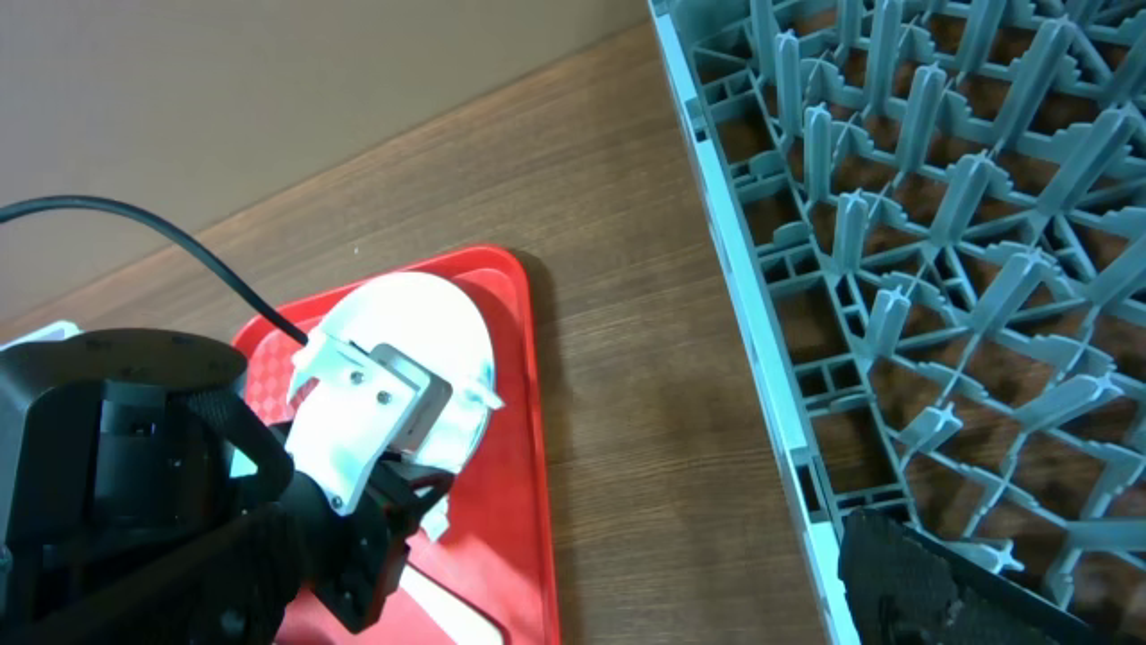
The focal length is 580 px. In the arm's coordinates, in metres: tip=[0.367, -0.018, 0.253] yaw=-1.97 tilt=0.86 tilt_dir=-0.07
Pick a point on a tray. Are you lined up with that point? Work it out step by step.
Tray: pixel (521, 450)
Spot straight below the gripper: (733, 542)
Gap right in the picture ~ -0.133 m
Gap up in the picture ~ 0.058 m
Picture right, in the arm's axes = (cos(yaw), sin(yaw)) = (cos(-1.97), sin(-1.97)) = (-0.389, -0.921)
Picture up, in the arm's axes = (-sin(yaw), cos(yaw)) = (0.921, -0.389)
Move = gap right * picture right + gap up * picture up = -0.133 * (-0.389, -0.921) + 0.058 * (0.921, -0.389) = (0.105, 0.100) m
Target = tip + move = (0.367, -0.018) + (0.105, 0.100) = (0.472, 0.082) m
Length of the move = sqrt(0.105**2 + 0.100**2) = 0.145 m
Lined up (within 0.02 m)? 0.145 >= 0.02, so no
